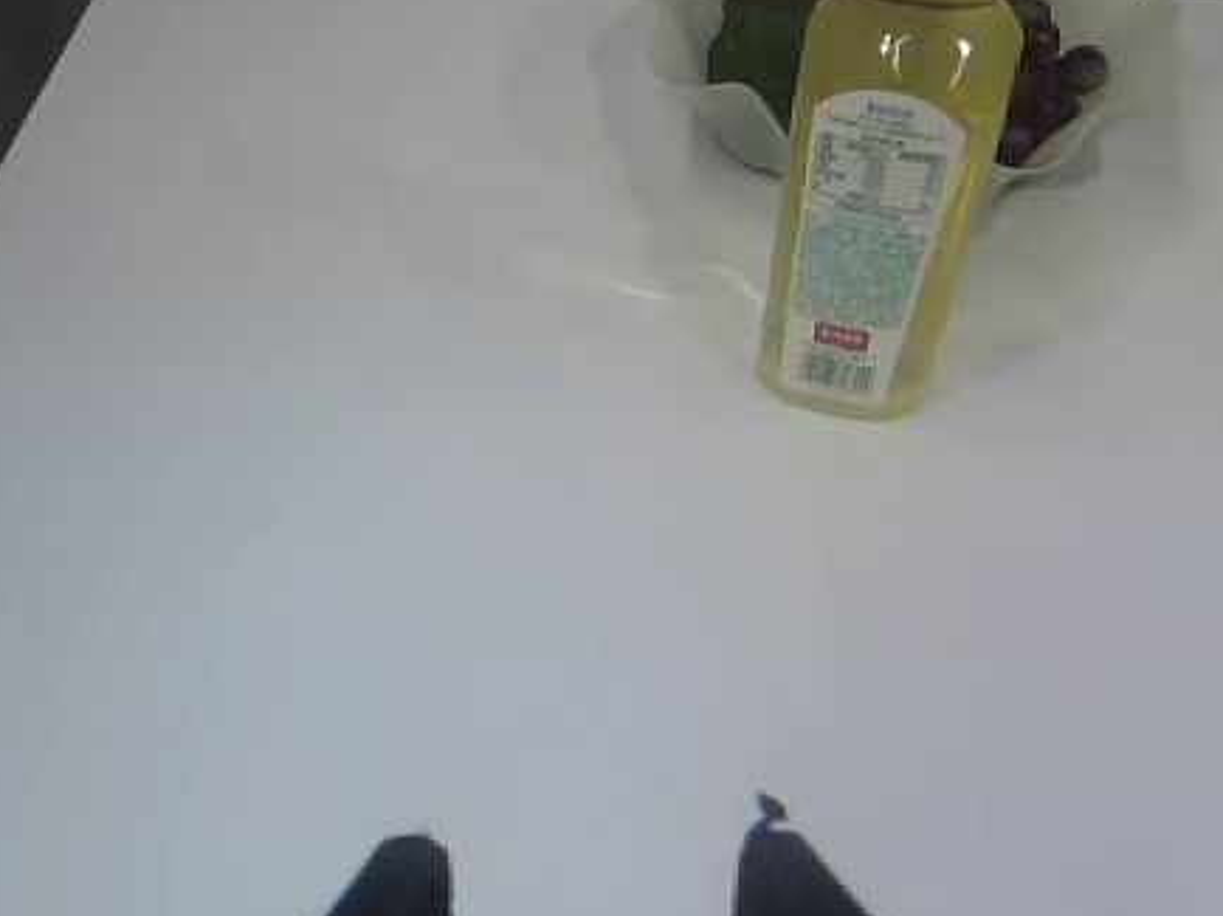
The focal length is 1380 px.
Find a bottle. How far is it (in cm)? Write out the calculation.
Location: (911, 52)
Edges: (793, 149), (983, 188)
Apparent size = √((983 - 793)² + (188 - 149)²) = 194 px
Actual size ≈ 5.7 cm
Distance from the camera = focal length · actual size / apparent size = 1380 · 5.7 / 194 = 40.5 cm
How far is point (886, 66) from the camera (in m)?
0.388
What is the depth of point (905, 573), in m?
0.444
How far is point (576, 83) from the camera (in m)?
0.618
